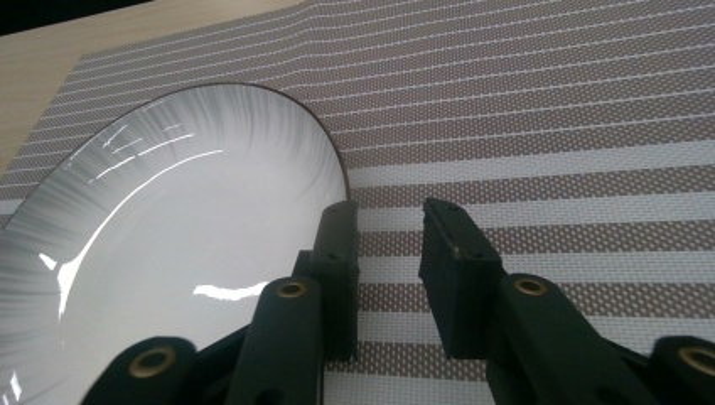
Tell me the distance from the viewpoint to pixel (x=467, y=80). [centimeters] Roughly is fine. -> The depth is 20cm.
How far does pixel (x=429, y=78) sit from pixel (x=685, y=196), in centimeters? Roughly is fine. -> The distance is about 13cm.
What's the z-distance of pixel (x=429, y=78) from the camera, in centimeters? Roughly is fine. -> 21cm, roughly.
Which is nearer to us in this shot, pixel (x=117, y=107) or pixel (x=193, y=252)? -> Pretty sure it's pixel (x=193, y=252).
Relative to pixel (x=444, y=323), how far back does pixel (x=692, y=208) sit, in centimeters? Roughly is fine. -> The gap is 6cm.
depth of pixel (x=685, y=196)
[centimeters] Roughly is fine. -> Roughly 14cm.
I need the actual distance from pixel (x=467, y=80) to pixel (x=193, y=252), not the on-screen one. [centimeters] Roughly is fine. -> About 17cm.
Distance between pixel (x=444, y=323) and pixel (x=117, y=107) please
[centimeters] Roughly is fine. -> 31cm or so.
